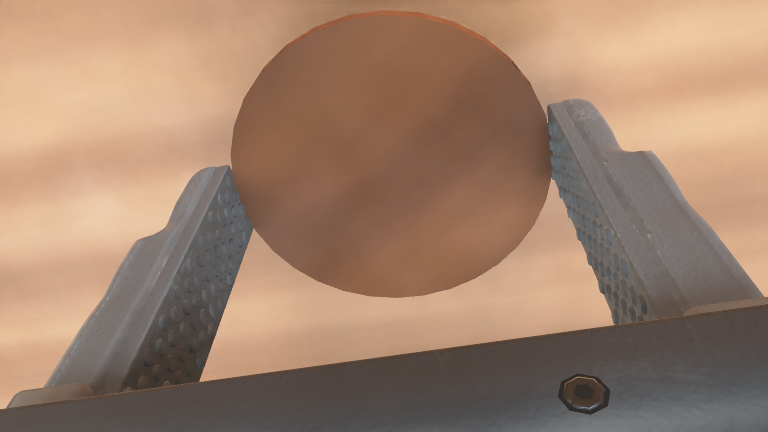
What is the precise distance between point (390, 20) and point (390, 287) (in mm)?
75

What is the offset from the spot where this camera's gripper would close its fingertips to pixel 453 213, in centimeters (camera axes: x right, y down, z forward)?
(1.6, 1.1, 0.2)

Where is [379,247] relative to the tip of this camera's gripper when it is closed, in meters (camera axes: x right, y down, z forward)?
(-0.003, 0.021, 0.009)

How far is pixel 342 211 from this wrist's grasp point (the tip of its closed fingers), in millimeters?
17

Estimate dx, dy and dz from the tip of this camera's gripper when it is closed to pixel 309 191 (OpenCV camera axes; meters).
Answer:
(-0.021, 0.006, 0.000)

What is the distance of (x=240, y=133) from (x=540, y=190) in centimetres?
7.6

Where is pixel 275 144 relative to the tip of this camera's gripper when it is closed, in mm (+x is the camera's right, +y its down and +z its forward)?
(-28, -5, -7)

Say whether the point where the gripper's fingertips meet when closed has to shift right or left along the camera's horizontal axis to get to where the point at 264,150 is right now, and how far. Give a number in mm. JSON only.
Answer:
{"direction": "left", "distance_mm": 31}

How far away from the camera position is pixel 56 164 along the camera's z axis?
0.645 feet

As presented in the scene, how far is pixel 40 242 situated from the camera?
8.46 inches

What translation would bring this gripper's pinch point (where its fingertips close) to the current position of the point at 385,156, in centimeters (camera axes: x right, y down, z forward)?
(-0.1, -0.3, -0.6)

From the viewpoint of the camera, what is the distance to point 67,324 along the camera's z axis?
0.780 ft

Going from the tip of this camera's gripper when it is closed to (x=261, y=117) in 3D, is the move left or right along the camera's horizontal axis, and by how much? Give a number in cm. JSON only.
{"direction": "left", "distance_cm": 3.1}

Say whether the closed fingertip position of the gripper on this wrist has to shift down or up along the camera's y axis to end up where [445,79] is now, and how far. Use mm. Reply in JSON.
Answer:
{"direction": "up", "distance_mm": 19}

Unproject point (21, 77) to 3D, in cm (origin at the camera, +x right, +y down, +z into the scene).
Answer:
(-11.0, -4.2, 18.0)

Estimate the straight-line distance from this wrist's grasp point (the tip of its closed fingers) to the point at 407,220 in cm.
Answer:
1.5

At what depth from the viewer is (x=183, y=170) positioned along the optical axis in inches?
7.76

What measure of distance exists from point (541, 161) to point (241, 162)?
0.074 metres

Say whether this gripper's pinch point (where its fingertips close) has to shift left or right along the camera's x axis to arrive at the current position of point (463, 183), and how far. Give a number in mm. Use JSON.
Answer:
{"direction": "right", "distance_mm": 18}

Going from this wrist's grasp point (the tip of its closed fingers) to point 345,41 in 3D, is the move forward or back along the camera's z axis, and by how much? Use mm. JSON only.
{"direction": "back", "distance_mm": 22}
